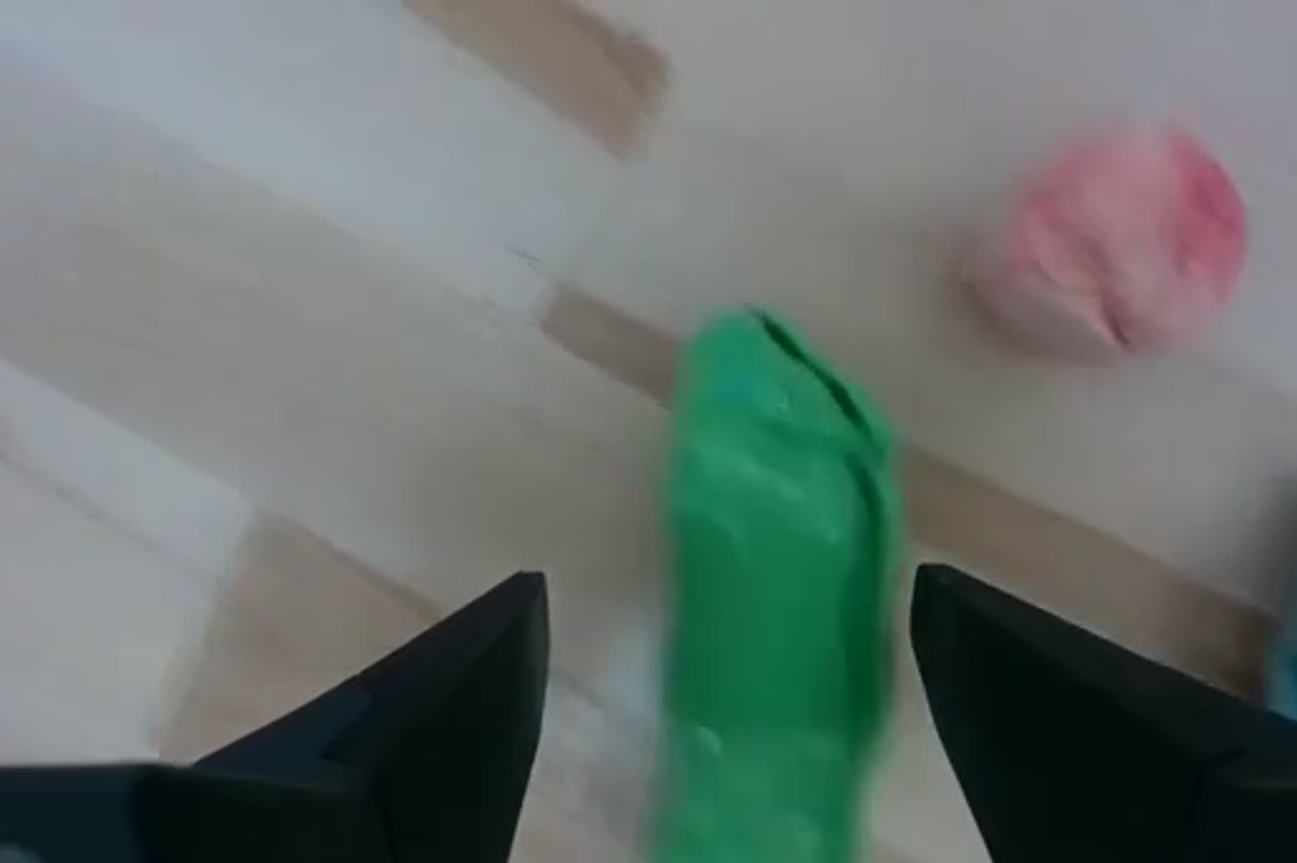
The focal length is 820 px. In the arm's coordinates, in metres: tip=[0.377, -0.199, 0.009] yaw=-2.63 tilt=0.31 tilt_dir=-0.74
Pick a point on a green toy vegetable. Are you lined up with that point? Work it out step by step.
Green toy vegetable: pixel (775, 594)
Spot straight below the gripper: (727, 605)
Offset right in the picture ≈ 0.006 m
Offset up in the picture ≈ 0.006 m
Picture right, in the arm's axes = (cos(yaw), sin(yaw)) = (cos(-2.63), sin(-2.63)) = (-0.872, -0.490)
Picture up, in the arm's axes = (-sin(yaw), cos(yaw)) = (0.490, -0.872)
Move = offset right × picture right + offset up × picture up = 0.006 × (-0.872, -0.490) + 0.006 × (0.490, -0.872) = (-0.002, -0.008) m
Target = tip + move = (0.377, -0.199) + (-0.002, -0.008) = (0.375, -0.207) m
Length of the move = √((-0.002)² + (-0.008)²) = 0.008 m
Lined up (within 0.02 m)? 0.008 < 0.02, so yes
